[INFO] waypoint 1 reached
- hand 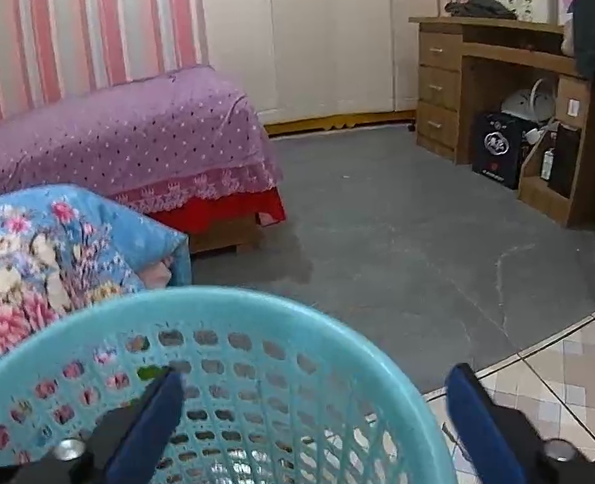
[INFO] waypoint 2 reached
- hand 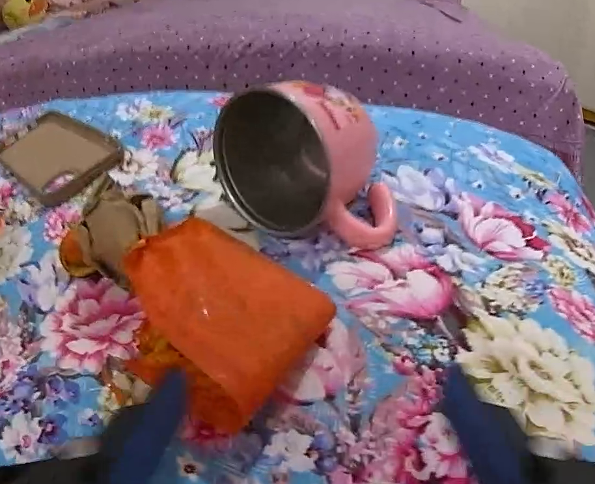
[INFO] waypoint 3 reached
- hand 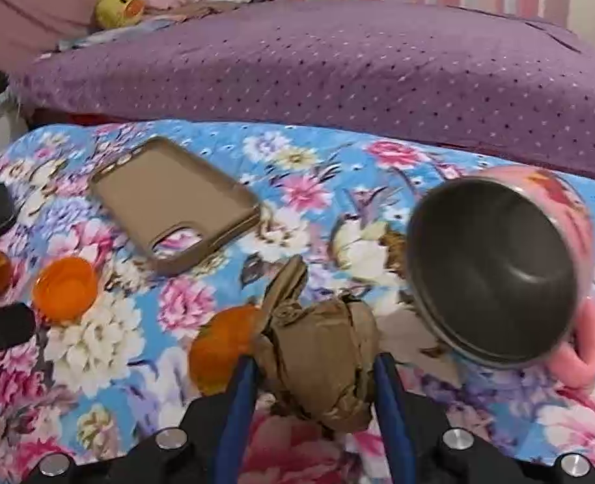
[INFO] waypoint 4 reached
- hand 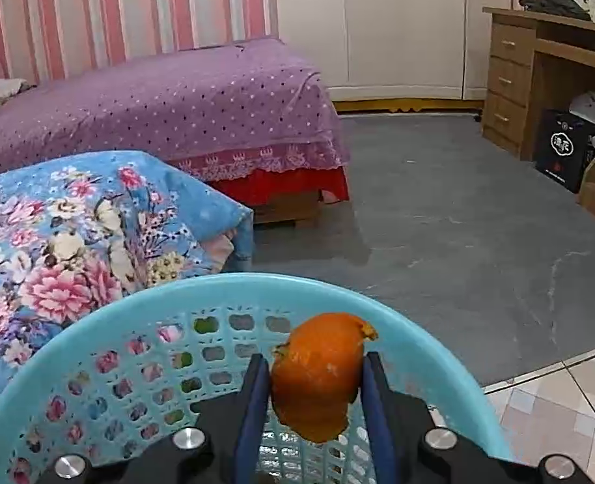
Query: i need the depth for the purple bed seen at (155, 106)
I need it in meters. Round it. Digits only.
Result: 0.9
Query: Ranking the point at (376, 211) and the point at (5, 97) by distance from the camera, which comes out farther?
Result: point at (5, 97)
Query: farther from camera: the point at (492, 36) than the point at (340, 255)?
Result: Yes.
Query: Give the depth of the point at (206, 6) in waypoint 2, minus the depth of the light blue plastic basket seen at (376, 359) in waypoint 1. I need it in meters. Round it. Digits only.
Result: 1.0
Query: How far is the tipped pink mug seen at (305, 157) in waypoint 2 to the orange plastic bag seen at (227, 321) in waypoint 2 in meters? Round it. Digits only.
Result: 0.1
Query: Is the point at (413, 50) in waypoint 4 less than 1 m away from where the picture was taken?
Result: No.
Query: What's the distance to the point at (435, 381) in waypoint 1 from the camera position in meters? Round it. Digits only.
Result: 0.8
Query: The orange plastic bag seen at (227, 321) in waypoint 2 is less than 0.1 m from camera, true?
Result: No.
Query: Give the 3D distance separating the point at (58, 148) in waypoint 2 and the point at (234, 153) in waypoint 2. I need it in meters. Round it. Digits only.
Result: 0.2
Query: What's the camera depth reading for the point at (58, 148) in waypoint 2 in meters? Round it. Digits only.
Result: 0.3
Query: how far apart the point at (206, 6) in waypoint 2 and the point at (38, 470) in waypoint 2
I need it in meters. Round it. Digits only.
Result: 1.4
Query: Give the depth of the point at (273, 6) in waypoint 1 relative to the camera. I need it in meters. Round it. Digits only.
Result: 2.1
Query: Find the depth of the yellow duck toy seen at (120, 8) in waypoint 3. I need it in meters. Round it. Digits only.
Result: 1.5
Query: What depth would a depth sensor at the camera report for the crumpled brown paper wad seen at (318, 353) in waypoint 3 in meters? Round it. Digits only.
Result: 0.1
